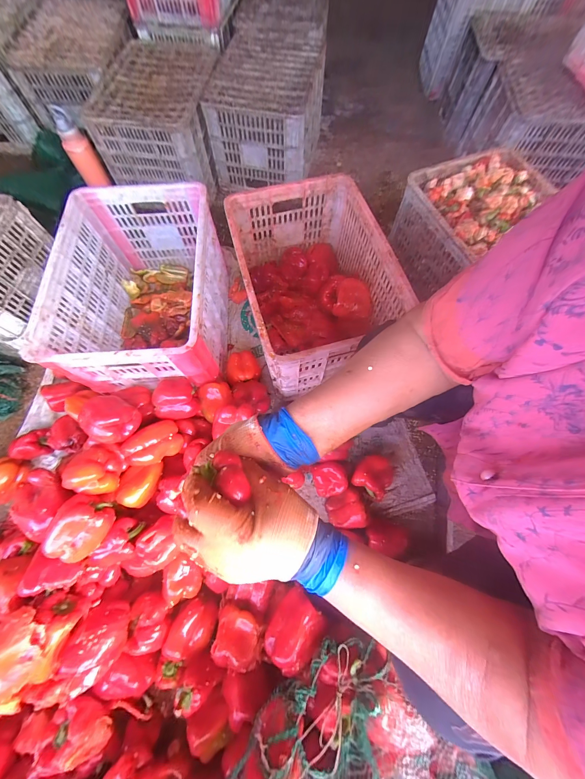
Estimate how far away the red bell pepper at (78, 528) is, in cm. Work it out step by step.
Edge pixels: (98, 496), (59, 559)
Real size ≈ 14.3 cm
Apparent size = √((98 - 59)² + (559 - 496)²) = 74 px
Focal length ≈ 270 px
Distance from the camera = focal length · real size / apparent size = 270 · 14.3 / 74 = 52.2 cm
